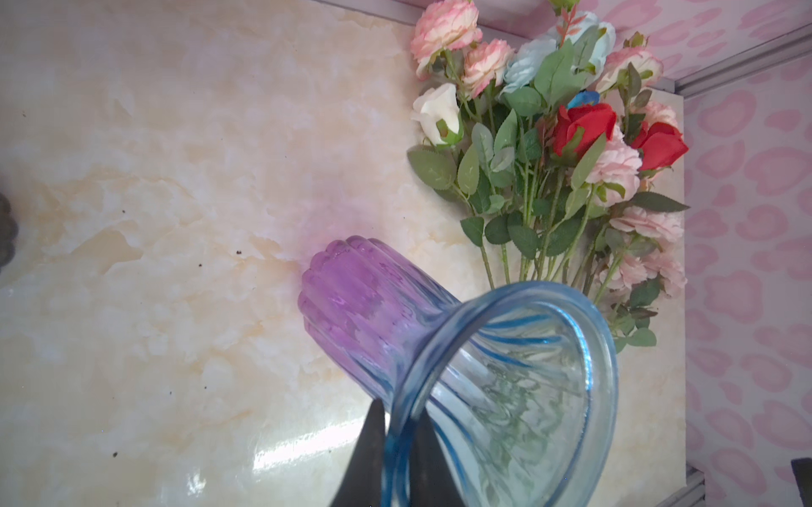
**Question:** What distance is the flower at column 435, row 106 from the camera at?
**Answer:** 287 millimeters

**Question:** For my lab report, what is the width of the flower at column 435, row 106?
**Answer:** 49 millimeters

